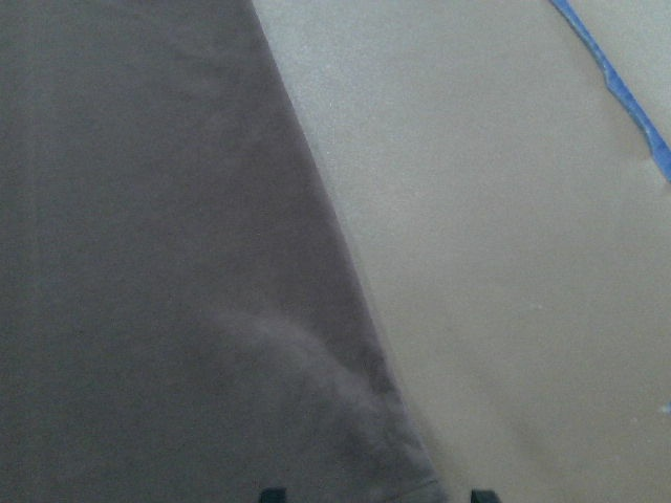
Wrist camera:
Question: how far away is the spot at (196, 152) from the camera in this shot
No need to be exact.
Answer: Looks like 23 centimeters.

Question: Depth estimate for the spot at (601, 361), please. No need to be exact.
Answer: The depth is 19 centimeters.

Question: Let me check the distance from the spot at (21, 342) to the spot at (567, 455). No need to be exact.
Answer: Looks like 22 centimeters.

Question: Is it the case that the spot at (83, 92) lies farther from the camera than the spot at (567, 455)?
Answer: yes

